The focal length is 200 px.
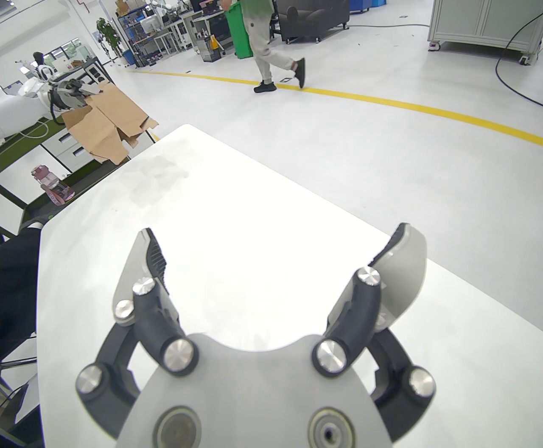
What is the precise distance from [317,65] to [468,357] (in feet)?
9.824

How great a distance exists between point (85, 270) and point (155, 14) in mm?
3976

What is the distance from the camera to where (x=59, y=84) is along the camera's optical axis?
0.455 meters

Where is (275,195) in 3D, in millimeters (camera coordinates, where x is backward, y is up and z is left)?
(-410, 35, -15)

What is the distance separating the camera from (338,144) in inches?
56.06

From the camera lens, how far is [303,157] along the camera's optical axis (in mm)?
1426

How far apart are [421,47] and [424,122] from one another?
162.6cm

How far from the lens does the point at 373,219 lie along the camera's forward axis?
1009mm

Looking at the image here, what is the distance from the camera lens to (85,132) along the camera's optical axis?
0.424 metres

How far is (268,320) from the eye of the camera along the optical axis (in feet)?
0.897

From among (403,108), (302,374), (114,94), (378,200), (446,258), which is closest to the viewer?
(302,374)

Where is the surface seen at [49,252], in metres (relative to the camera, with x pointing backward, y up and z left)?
(-0.496, -0.107, 0.581)

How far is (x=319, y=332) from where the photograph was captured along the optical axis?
249 mm

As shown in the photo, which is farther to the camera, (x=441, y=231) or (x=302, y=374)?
(x=441, y=231)

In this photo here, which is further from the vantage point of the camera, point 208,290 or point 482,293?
point 208,290

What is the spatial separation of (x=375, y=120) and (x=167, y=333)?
1814 millimetres

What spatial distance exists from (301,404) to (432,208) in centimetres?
122.1

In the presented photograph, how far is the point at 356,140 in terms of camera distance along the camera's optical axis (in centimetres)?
140.6

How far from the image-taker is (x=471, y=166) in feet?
3.432

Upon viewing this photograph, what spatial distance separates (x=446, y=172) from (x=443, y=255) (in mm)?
530

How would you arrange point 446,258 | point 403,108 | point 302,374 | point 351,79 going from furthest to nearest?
point 351,79, point 403,108, point 446,258, point 302,374

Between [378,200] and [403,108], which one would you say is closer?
[378,200]

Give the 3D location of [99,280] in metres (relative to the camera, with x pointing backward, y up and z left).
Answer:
(-0.399, -0.141, 0.347)
